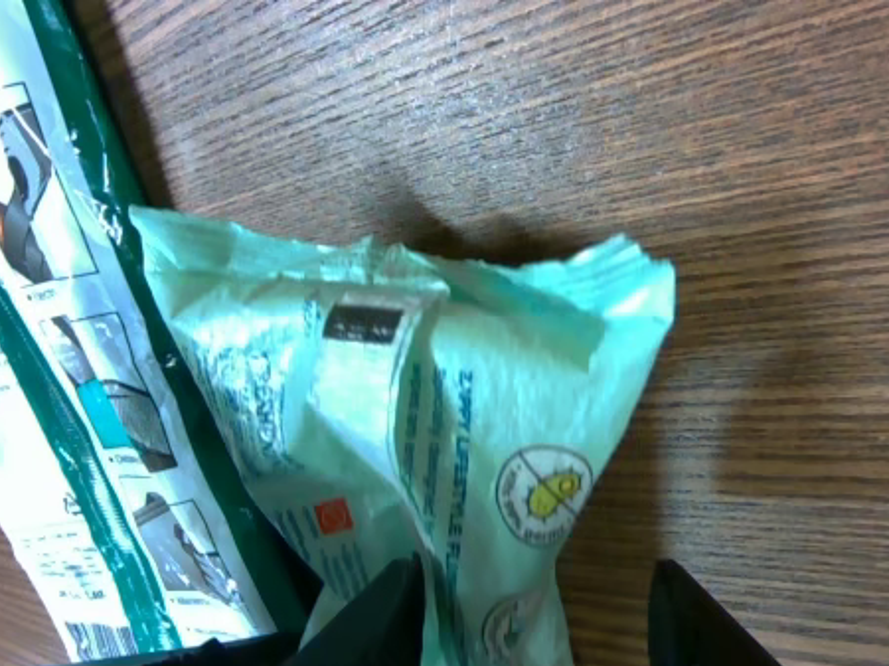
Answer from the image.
**Compute the lateral displacement of the packet located at [419, 382] from the center of the fingertips.**
1.4cm left, more or less.

